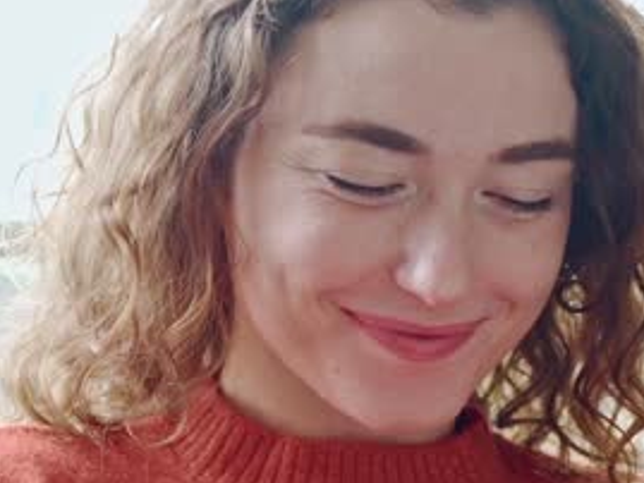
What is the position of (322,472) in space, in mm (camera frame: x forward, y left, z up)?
(1364, 0, -127)

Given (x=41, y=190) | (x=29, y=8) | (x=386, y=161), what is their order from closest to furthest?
1. (x=386, y=161)
2. (x=41, y=190)
3. (x=29, y=8)

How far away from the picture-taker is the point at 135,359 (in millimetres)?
1421

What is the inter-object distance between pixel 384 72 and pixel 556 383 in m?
0.26

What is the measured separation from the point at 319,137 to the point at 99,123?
22 centimetres

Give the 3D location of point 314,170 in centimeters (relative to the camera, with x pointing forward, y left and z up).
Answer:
(133, 0, 4)

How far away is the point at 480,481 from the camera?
4.54 feet

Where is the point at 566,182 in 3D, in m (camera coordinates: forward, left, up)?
(1.36, -0.13, 0.03)

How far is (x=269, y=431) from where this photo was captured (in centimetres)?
138

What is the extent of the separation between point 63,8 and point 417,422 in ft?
7.01

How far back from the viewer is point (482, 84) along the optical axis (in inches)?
52.1

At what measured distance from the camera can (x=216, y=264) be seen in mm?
1412

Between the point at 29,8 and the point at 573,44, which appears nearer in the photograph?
the point at 573,44

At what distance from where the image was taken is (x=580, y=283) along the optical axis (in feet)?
4.81

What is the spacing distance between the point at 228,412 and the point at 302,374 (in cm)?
5

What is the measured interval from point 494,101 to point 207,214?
19cm

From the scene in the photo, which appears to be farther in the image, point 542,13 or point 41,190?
point 41,190

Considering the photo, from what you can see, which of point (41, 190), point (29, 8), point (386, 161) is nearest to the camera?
point (386, 161)

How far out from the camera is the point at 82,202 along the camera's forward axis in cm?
151

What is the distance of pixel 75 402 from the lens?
4.63 feet

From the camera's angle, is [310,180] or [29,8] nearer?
[310,180]

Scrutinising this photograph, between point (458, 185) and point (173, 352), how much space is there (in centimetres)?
20

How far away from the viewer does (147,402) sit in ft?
4.61
